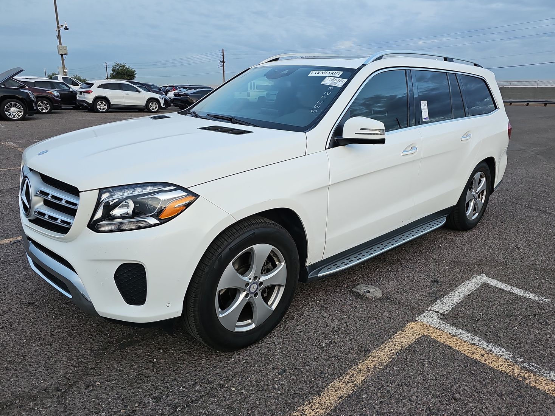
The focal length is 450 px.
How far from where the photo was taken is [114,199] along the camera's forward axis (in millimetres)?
2298

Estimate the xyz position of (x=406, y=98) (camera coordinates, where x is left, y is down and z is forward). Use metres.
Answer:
(-1.09, -0.93, 3.79)

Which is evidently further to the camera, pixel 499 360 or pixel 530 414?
pixel 499 360

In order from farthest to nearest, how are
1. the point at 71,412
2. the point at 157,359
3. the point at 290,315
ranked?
1. the point at 290,315
2. the point at 157,359
3. the point at 71,412

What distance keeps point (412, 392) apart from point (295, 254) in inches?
41.2

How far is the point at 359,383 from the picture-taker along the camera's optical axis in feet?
8.31

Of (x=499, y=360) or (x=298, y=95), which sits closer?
(x=499, y=360)

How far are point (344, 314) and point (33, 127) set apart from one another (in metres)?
13.8

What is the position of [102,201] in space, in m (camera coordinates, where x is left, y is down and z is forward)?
(0.90, -0.03, 2.30)

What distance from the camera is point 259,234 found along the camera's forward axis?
260cm

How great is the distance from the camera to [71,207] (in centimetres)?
239

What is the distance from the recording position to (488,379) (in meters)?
2.59

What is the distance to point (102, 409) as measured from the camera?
2.30 meters

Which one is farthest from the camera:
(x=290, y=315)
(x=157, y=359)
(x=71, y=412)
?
(x=290, y=315)

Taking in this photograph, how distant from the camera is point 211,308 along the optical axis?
2.51m

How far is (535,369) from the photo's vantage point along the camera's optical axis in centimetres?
269

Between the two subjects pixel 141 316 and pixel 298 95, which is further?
pixel 298 95

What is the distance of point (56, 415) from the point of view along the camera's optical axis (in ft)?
7.40

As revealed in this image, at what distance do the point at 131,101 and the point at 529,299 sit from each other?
70.0ft

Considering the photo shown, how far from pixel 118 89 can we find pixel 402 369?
21494 mm

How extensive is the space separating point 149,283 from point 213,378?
70cm

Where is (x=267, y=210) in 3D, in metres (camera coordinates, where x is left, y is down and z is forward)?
(0.06, 0.02, 2.71)

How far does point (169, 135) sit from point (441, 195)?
262cm
